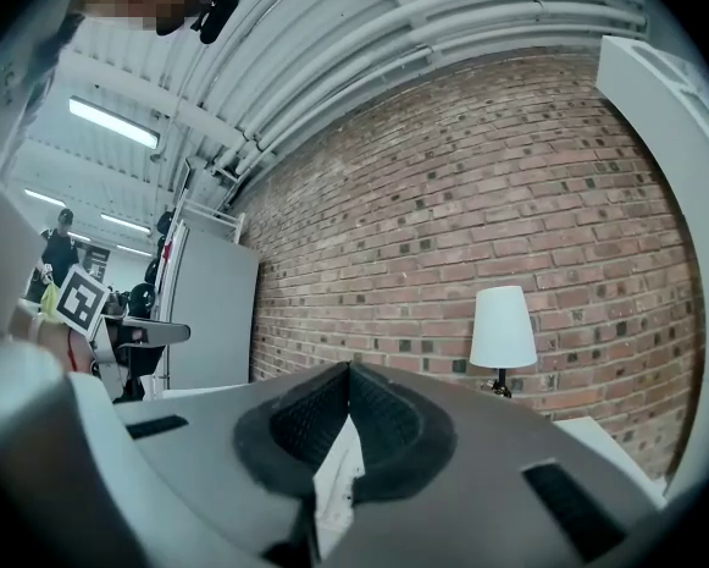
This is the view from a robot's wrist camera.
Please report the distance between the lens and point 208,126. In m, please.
1.158
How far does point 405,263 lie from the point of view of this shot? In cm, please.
65.0
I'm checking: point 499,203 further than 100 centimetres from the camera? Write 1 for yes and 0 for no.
0
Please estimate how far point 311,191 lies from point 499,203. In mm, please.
1002
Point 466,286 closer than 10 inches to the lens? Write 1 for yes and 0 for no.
0
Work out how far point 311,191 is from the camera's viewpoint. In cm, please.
106.6
